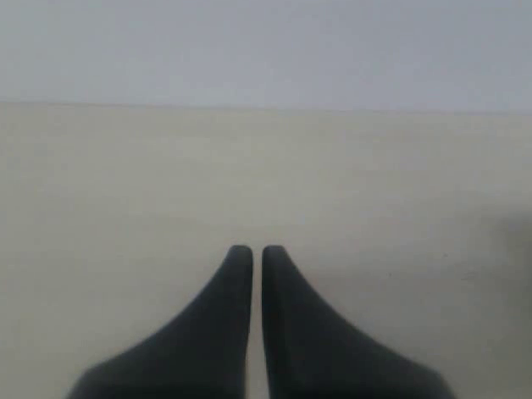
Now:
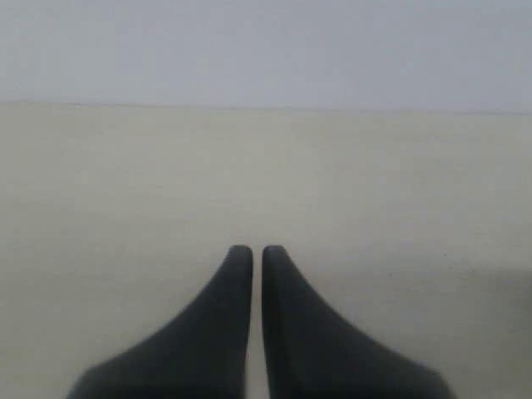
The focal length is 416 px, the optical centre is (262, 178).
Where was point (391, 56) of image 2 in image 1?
[391, 55]
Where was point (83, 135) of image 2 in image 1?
[83, 134]
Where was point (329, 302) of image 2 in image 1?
[328, 301]
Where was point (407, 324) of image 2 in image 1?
[406, 324]
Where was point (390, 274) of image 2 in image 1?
[389, 274]
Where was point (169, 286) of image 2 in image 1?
[168, 286]
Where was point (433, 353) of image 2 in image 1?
[432, 353]
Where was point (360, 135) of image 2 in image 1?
[360, 135]
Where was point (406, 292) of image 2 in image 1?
[405, 292]
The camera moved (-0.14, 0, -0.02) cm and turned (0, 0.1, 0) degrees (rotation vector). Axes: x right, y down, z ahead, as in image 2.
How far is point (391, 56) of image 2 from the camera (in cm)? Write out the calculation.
In image 1: (391, 55)
Lens distortion: small
Corrected for the turn = (391, 55) rotated by (0, -0.1, 0) degrees = (390, 55)
Disparity in x = 390 - 391 = -1 px, too small to triangulate
Depth by eye: about 60.8 cm
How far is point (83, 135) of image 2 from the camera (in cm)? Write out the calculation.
In image 1: (83, 134)
Lens distortion: small
Corrected for the turn = (83, 134) rotated by (0, -0.1, 0) degrees = (82, 134)
Disparity in x = 82 - 83 = -1 px, too small to triangulate
Depth by eye: about 59.6 cm
